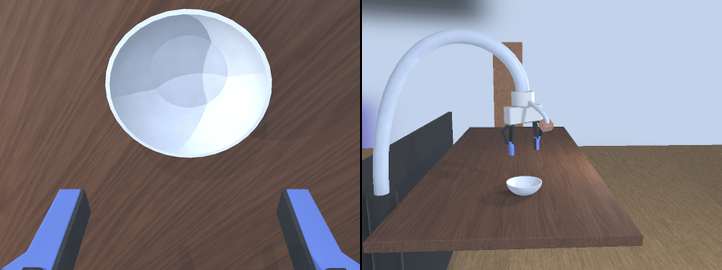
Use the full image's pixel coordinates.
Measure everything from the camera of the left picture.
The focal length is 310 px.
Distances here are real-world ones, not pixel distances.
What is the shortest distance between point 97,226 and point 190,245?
0.121 m

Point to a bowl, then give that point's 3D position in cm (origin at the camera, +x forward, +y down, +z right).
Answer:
[188,83], at (25.4, -4.3, 0.7)

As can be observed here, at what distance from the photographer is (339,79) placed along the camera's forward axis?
25.2 cm

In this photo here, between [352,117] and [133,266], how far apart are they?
13.37 inches

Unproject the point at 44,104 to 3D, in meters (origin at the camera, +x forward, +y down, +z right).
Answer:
(0.278, -0.028, -0.124)

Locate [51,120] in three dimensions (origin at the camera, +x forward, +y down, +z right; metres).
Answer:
(0.288, -0.013, -0.121)

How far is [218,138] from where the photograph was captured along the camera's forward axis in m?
0.257

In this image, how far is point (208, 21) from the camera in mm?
209

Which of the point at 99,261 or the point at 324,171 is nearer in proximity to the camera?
the point at 324,171

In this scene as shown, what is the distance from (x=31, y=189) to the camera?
1.135 ft

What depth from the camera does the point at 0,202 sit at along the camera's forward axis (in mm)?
362

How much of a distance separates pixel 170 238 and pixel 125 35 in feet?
0.907

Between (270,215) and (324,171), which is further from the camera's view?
(270,215)

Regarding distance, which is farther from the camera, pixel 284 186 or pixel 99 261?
pixel 99 261

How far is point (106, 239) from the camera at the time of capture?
0.398m

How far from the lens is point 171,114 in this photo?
26.7 cm

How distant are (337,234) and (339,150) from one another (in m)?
0.138

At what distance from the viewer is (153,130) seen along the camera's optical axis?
260 mm
